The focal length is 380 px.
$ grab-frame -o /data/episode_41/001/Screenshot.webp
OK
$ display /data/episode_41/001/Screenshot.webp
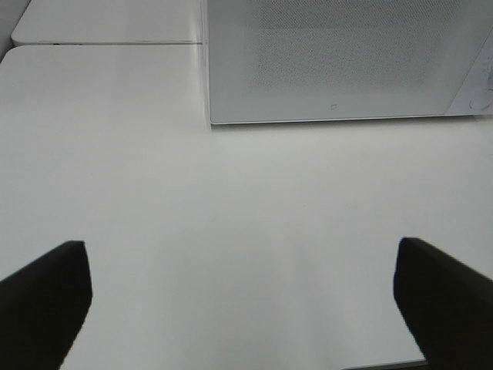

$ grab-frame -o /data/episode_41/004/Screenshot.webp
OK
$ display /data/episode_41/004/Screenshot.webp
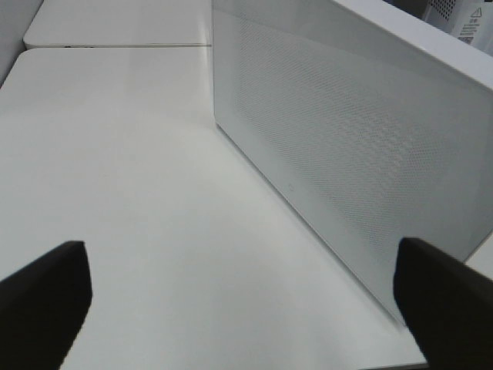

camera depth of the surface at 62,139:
52 cm
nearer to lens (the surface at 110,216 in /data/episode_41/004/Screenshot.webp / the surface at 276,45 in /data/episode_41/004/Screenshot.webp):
the surface at 276,45 in /data/episode_41/004/Screenshot.webp
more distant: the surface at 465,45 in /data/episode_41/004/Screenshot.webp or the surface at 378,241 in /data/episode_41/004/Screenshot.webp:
the surface at 378,241 in /data/episode_41/004/Screenshot.webp
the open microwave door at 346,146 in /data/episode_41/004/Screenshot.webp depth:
32 cm
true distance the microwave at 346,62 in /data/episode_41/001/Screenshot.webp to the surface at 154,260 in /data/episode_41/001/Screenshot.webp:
33 cm
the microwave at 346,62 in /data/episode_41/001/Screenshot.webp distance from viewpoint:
48 cm
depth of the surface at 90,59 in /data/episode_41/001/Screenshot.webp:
66 cm
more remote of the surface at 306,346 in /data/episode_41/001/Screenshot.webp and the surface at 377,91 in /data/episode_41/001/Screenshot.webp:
the surface at 377,91 in /data/episode_41/001/Screenshot.webp
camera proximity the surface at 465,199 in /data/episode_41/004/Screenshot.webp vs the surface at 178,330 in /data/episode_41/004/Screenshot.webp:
the surface at 465,199 in /data/episode_41/004/Screenshot.webp
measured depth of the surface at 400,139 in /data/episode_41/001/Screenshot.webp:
54 cm
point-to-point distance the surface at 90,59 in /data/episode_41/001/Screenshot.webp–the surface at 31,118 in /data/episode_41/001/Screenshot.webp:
16 cm
